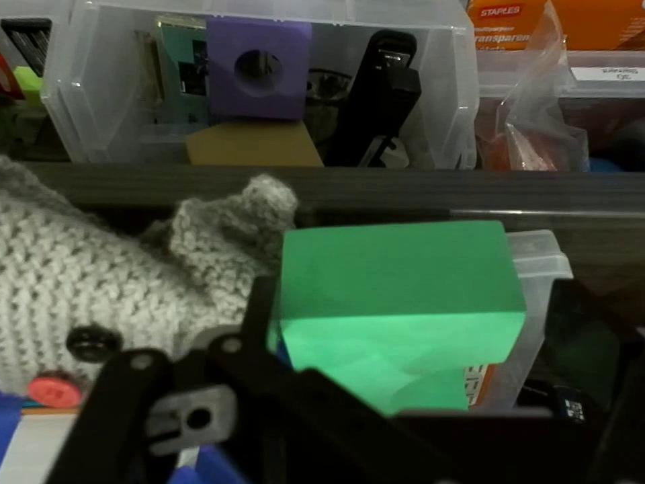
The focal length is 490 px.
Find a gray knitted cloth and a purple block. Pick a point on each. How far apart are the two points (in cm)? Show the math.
Gray knitted cloth: pixel (14, 271), depth ≈ 15.2 cm
Purple block: pixel (267, 95), depth ≈ 38.6 cm
Difference across the image ≈ 13.4 cm
Depth difference = 38.6 - 15.2 = 23.4 cm
Distance = √(difference across the image² + depth difference²) = √(13.4² + 23.4²) = 27.0 cm
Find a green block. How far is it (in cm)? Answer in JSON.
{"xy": [402, 304], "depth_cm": 14.8}
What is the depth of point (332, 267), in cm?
15.9
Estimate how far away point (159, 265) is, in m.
0.160
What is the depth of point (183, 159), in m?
0.435
